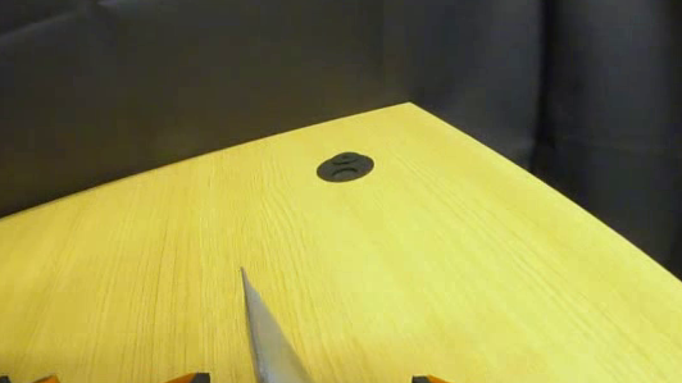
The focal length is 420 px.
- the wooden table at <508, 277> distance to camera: 22.9cm
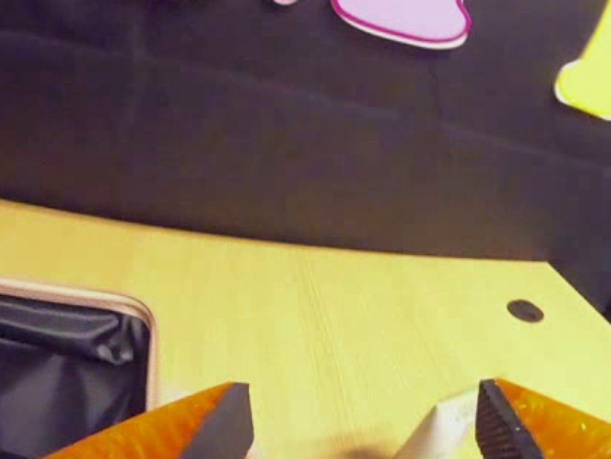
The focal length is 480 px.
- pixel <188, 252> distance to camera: 55.5cm
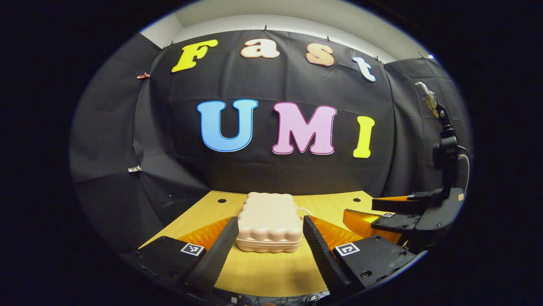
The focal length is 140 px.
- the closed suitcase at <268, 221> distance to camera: 38.4cm
